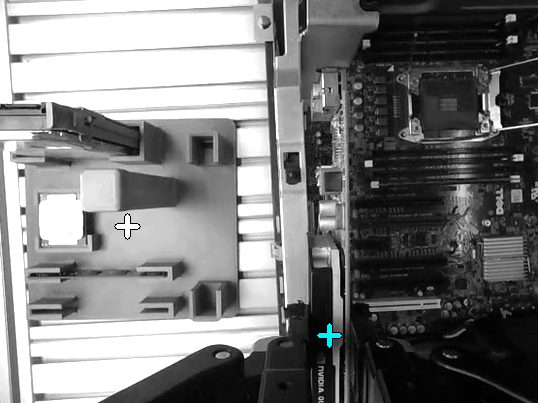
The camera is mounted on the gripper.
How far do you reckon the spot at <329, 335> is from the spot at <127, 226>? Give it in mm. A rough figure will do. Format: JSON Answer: {"result_mm": 325}
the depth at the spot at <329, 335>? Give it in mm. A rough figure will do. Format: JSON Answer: {"result_mm": 140}
